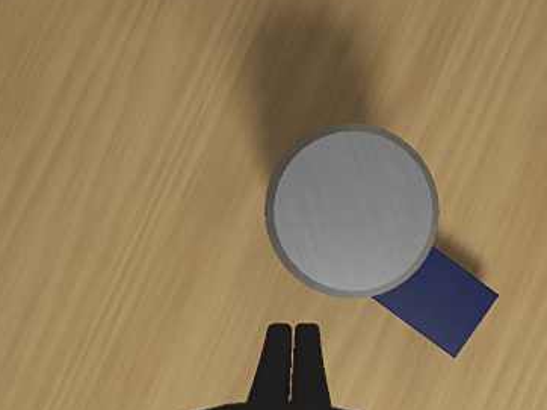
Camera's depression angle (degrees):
88 degrees
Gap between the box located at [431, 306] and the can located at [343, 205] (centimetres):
0.8 cm
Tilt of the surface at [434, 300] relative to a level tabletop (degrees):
0 degrees
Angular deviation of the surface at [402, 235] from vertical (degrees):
90 degrees
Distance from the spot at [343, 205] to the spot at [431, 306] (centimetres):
12.1 cm
